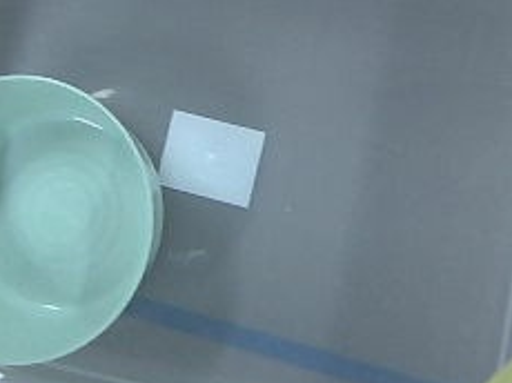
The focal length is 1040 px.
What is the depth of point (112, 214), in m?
0.475
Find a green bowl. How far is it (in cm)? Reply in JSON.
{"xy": [23, 210], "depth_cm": 48.0}
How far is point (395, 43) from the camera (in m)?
0.466
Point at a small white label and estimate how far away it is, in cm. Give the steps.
Pixel: (212, 156)
Endpoints: (166, 147), (257, 170)
Apparent size = sqrt((257 - 166)^2 + (170 - 147)^2) = 94 px
Real size ≈ 4.4 cm
Distance from the camera = focal length * real size / apparent size = 1040 * 4.4 / 94 = 48.7 cm
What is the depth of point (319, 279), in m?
0.461
